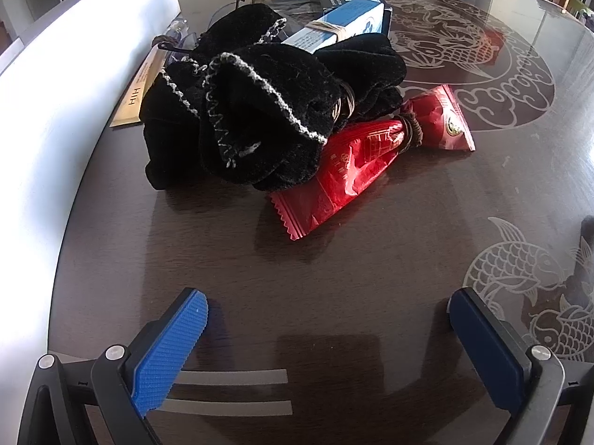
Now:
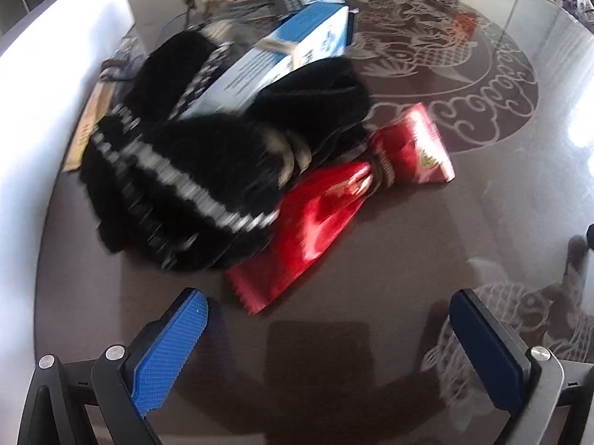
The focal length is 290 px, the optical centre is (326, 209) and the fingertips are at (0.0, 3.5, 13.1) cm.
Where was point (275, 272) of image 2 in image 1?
[316, 203]
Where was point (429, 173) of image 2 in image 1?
[454, 140]
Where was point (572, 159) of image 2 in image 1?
[584, 149]
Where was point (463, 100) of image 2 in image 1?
[485, 91]
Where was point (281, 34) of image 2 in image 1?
[328, 19]
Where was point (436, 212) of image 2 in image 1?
[458, 176]
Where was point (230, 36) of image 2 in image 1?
[285, 16]
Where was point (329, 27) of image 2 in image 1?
[369, 18]
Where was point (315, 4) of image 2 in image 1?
[355, 1]
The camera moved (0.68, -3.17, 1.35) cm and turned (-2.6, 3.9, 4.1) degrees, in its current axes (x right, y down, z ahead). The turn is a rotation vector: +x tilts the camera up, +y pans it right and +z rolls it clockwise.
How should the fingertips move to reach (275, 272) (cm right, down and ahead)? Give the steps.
Same point in image 1: (316, 203)
Lens distortion: small
With the camera's turn undone = (316, 203) rotated by (2.6, -3.9, -4.1) degrees = (295, 191)
Parallax in y = 191 - 272 = -81 px
Pixels from centre = 191 - 209 = -18 px
Depth = (focal length * move down - pixels from centre * move ahead) / parallax = (290 * (-3.17) - (-18) * 1.35) / (-81) = (-919.3 - (-24.3)) / (-81) = -895 / (-81) = 11.0 cm
Right of the camera = (x - centre x) * depth / focal length = (275 - 326) * 11.0 / 290 = -1.9 cm
Down from the camera = (y - centre y) * depth / focal length = (272 - 209) * 11.0 / 290 = 2.4 cm
Offset = (right, down, depth) - fingertips = (-1.9, 2.4, 11.0) - (0.0, 3.5, 13.1) = (-1.9, -1.1, -2.1) cm
Would the fingertips close on that exact spot? maybe
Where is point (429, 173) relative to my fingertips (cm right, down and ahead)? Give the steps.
Same point in image 1: (454, 140)
Lens distortion: too large to triangulate
Estimated depth ≈ 13.6 cm
Right of the camera ≈ 5.1 cm
Down from the camera ≈ -1.8 cm
Offset = (right, down, depth) - fingertips = (5.1, -1.8, 13.6) - (0.0, 3.5, 13.1) = (5.1, -5.3, 0.5) cm
Would the fingertips close on that exact spot? no
